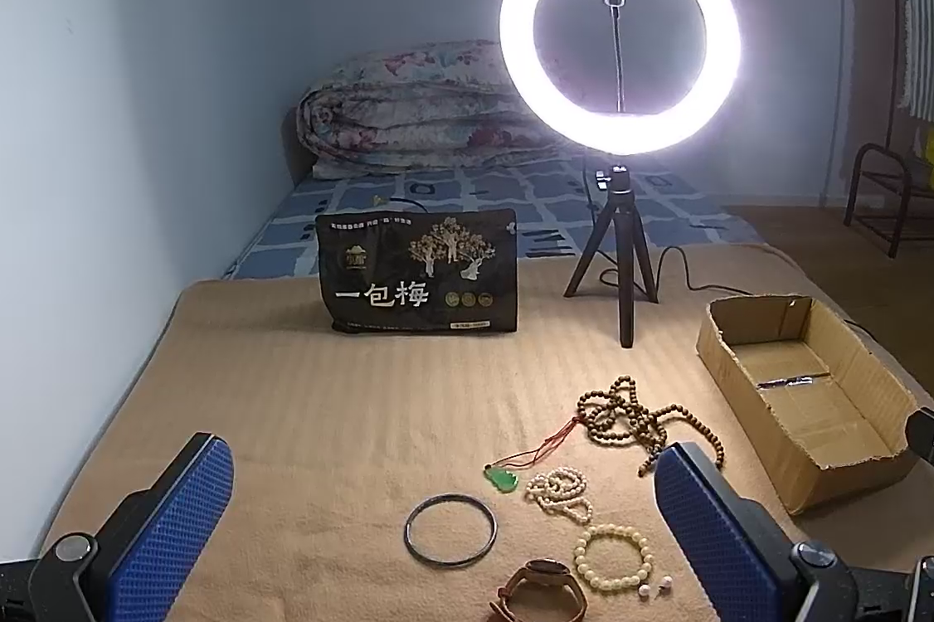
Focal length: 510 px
[request] Calculate the distance from the brown-strapped watch at (541, 571) to the black tripod at (619, 212). [inches]
[reply] 15.8
[request] Quick check: the bag at (388, 269) wider than 10 inches?
[reply] no
[request] Length of the bag at (388, 269) in inches?
[reply] 9.2
[request] Depth estimate for the bag at (388, 269), please. [inches]
[reply] 23.5
